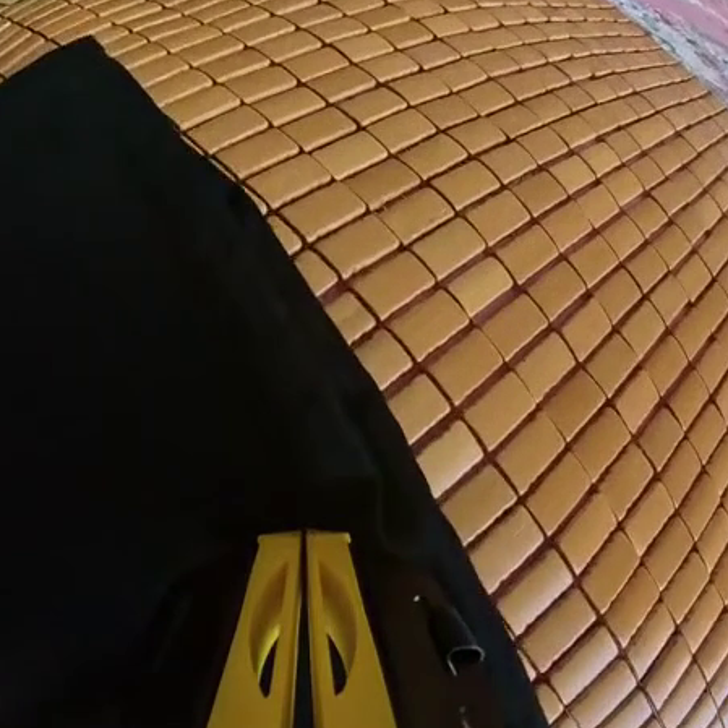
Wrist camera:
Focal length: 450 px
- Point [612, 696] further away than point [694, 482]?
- Nope
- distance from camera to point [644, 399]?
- Around 22.6 cm
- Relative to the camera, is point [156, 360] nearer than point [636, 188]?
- Yep
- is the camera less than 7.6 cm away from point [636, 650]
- Nope
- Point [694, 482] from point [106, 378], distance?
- Around 29.6 cm
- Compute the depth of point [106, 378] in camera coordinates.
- Around 15.9 cm
